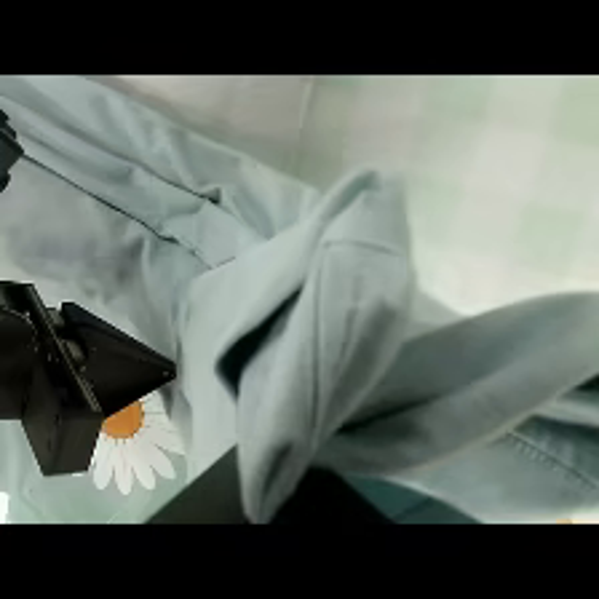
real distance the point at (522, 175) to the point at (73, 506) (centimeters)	39.7
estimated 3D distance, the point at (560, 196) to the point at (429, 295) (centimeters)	9.9
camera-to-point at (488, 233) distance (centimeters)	39.7
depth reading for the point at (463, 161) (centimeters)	39.1
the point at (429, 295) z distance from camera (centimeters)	40.9
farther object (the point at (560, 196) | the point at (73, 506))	point at (73, 506)
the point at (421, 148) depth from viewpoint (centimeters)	39.4
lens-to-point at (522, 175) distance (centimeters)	38.7
